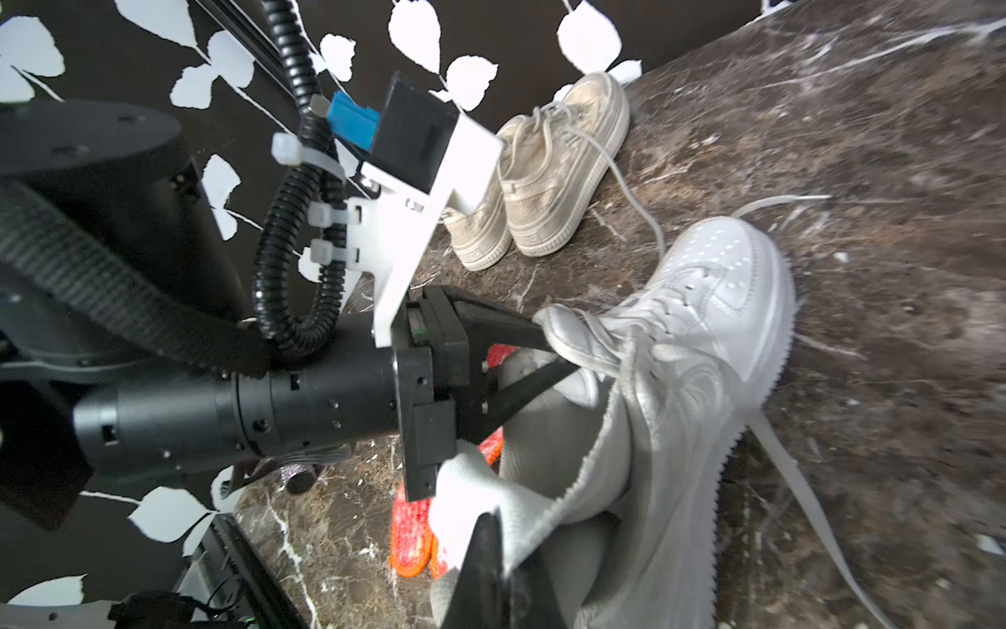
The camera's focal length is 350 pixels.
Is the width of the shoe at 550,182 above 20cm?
Nope.
